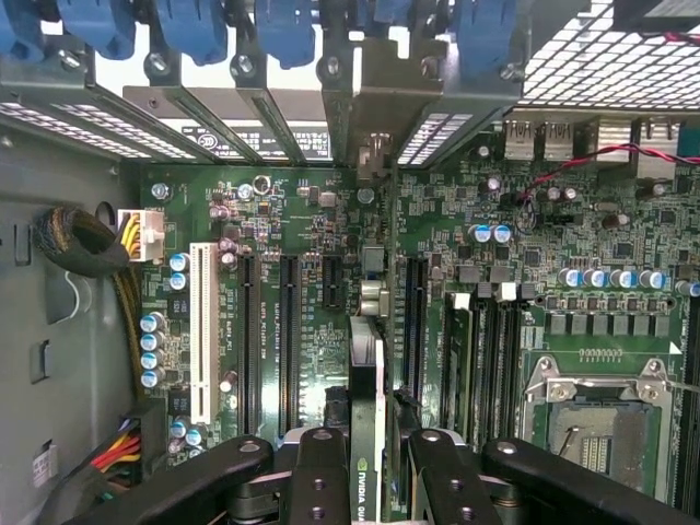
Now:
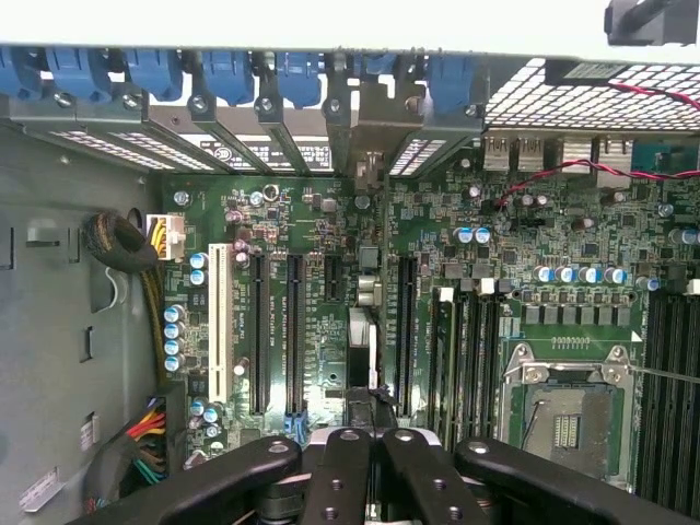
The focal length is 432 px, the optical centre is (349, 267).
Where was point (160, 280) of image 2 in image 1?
[135, 284]
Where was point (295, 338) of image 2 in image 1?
[290, 350]
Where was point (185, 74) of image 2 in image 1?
[139, 25]
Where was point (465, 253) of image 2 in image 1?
[482, 253]
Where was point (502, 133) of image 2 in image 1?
[527, 116]
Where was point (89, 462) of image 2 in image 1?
[43, 500]
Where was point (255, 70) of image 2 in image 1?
[229, 19]
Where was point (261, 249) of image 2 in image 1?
[251, 250]
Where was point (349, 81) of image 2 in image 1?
[351, 35]
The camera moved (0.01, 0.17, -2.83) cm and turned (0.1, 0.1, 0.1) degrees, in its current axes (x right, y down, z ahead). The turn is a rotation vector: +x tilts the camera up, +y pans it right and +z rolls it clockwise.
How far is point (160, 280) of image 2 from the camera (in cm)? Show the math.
Same point in image 1: (135, 284)
Lens distortion: small
With the camera's turn undone = (135, 284) rotated by (-0.1, -0.1, -0.1) degrees = (134, 285)
Parallax in x = 134 - 160 = -26 px
Pixels from centre = 134 - 349 = -215 px
Depth = (focal length * move right - pixels from centre * move ahead) / parallax = (432 * 0.01 - (-215) * (-2.83)) / (-26) = (4.32 - 608.45) / (-26) = -604.13 / (-26) = 23.2 cm
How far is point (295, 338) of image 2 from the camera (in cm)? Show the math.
Same point in image 1: (290, 350)
Lens distortion: small
With the camera's turn undone = (290, 350) rotated by (-0.1, -0.1, -0.1) degrees = (289, 351)
Parallax in y = 351 - 338 = 13 px
Pixels from centre = 351 - 267 = 84 px
Depth = (focal length * move down - pixels from centre * move ahead) / parallax = (432 * 0.17 - 84 * (-2.83)) / 13 = (73.44 - (-237.72)) / 13 = 311.16 / 13 = 23.9 cm
